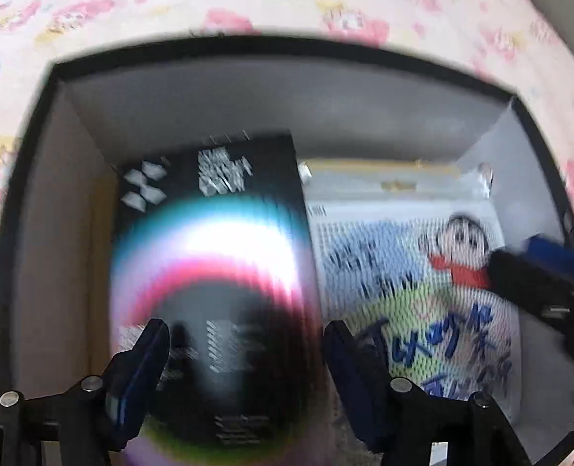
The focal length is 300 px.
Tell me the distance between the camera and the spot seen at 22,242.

88 mm

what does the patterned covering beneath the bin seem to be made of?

fabric, by the look of it

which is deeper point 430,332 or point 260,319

Point 430,332

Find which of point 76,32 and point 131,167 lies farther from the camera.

Point 76,32

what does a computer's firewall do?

blocks unwanted network traffic

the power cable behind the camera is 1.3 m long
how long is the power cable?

1.3 m

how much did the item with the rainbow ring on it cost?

can't tell from the photo

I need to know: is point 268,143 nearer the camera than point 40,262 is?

No

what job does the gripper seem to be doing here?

it seems to be picking items out of a bin or putting them in.

